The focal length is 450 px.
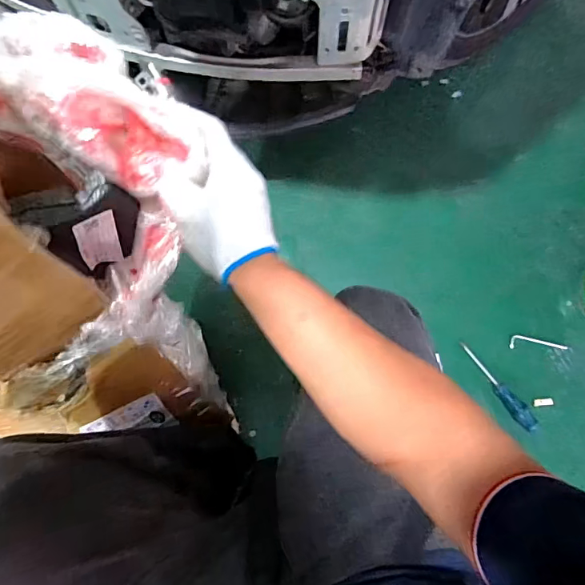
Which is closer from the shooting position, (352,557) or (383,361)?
(383,361)

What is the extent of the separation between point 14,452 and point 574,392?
2.867 ft

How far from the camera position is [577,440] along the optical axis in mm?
792

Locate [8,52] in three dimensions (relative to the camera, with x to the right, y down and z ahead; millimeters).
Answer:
(-226, -190, 373)

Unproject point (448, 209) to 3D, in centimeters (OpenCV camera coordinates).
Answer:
(34.4, -18.1, 98.9)

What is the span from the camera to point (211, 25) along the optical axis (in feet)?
2.042

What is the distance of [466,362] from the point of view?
2.850 ft

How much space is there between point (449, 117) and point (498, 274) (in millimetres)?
360

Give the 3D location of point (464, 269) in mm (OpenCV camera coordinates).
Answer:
(369, -48, 957)

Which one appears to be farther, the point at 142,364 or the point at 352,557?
the point at 142,364

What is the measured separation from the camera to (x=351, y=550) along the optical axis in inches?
17.02

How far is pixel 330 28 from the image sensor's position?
621 millimetres

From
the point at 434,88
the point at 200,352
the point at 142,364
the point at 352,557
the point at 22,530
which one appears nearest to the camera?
the point at 22,530

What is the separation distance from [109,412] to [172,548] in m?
0.225

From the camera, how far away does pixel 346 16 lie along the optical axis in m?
0.602

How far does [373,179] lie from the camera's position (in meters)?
1.013

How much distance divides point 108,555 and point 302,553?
0.578ft

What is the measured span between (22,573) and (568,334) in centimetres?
90.7

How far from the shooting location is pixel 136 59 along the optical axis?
68.7 cm

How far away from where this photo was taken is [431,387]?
36.1 centimetres

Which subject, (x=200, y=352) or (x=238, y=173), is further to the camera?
(x=200, y=352)

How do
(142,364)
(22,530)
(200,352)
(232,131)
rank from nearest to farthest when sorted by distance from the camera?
(22,530) → (142,364) → (200,352) → (232,131)

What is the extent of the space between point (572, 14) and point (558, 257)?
556mm
